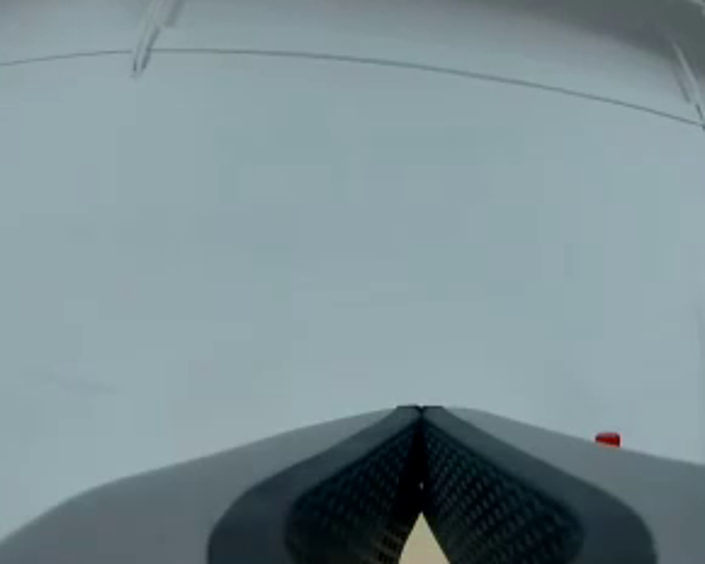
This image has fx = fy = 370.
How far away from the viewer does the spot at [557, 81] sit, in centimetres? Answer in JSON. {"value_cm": 118.9}
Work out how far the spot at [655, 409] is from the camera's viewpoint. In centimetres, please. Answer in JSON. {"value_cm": 92.5}
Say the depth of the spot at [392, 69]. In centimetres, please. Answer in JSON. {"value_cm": 115.0}
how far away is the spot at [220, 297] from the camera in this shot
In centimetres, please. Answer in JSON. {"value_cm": 96.0}
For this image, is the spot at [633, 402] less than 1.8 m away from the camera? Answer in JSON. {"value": true}
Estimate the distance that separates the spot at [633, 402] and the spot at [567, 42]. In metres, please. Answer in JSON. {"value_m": 1.521}
